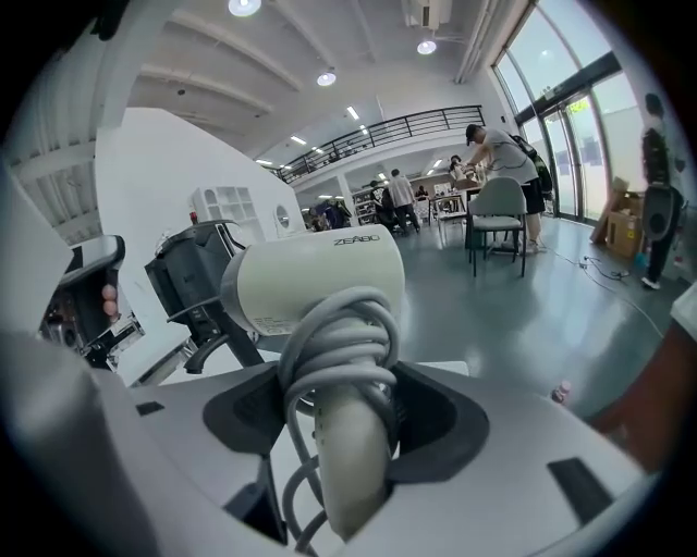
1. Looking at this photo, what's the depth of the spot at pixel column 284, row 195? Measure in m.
Roughly 3.54 m from the viewpoint.
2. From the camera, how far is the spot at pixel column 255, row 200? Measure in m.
The camera is 2.63 m from the spot at pixel column 255, row 200.
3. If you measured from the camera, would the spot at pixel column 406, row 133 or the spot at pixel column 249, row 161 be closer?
The spot at pixel column 249, row 161 is closest.
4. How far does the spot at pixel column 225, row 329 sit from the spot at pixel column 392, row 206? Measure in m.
Just about 3.71 m.
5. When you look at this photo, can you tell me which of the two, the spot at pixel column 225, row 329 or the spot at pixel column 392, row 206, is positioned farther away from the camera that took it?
The spot at pixel column 392, row 206 is more distant.
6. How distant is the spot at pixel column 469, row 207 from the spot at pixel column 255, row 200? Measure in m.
Around 3.22 m, point to point.
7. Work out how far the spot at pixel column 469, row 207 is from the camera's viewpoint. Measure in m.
Maybe 1.00 m.
